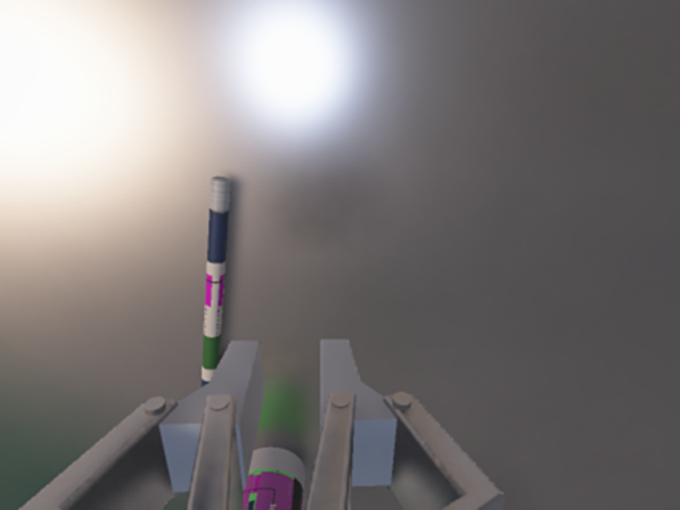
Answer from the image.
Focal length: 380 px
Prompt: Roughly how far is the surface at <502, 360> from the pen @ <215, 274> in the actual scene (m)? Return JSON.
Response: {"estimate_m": 0.165}

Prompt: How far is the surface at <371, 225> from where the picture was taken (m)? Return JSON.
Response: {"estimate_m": 0.184}

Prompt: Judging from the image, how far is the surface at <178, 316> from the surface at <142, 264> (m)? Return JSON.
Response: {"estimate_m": 0.033}

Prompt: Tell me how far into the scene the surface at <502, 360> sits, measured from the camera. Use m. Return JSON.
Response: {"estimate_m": 0.217}

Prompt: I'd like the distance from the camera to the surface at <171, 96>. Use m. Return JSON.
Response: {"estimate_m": 0.160}

